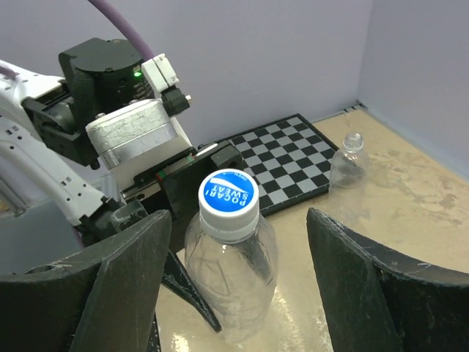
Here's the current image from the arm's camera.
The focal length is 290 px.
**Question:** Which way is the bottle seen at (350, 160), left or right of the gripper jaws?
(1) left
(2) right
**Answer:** 2

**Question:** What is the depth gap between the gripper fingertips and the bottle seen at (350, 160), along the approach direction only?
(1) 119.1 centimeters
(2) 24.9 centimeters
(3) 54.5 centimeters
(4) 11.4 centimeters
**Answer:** 2

